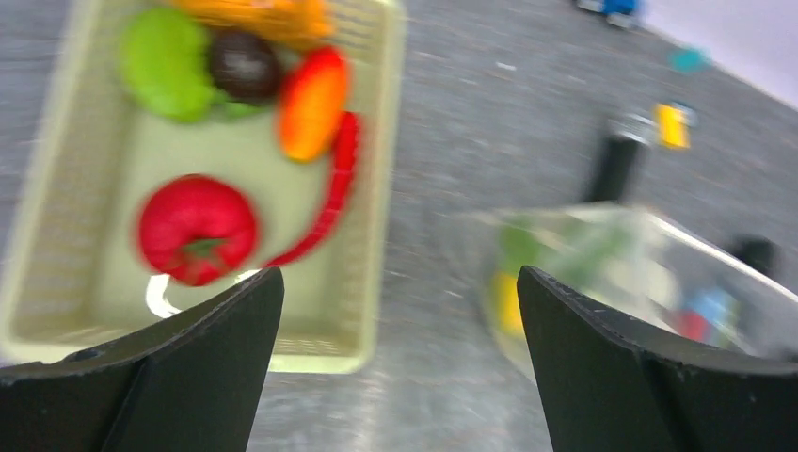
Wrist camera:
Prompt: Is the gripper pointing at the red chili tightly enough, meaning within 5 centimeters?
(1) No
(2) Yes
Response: 1

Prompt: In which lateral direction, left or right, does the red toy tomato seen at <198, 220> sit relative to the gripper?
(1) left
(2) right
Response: 1

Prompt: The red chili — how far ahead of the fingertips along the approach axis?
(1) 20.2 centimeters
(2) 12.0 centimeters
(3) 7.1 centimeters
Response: 1

